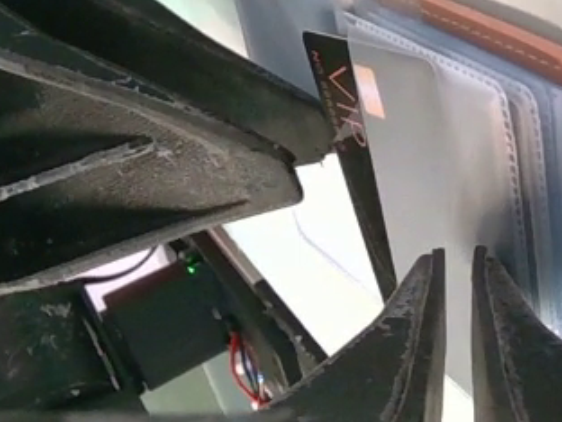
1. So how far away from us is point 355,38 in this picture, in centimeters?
16.6
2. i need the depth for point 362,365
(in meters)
0.091
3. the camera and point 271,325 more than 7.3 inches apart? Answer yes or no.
Yes.
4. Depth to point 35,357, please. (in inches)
17.0
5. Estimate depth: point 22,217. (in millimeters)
208
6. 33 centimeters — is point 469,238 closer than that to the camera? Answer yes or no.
Yes.
